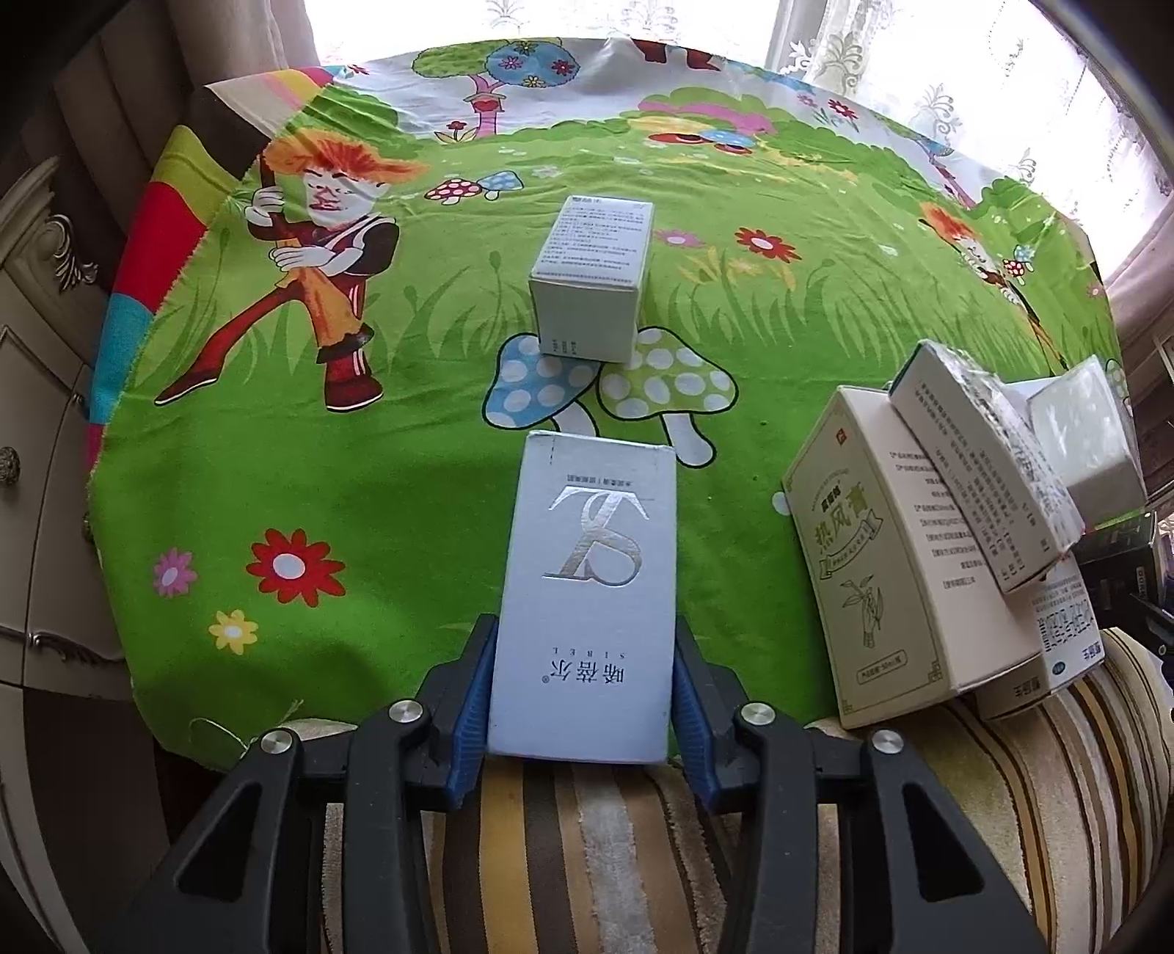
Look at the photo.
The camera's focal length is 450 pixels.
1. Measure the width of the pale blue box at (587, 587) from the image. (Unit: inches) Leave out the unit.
1.6
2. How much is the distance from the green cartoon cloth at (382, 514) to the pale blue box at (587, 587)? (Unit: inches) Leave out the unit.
3.3
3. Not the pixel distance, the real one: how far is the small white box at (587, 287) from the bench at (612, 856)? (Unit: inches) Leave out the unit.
6.5
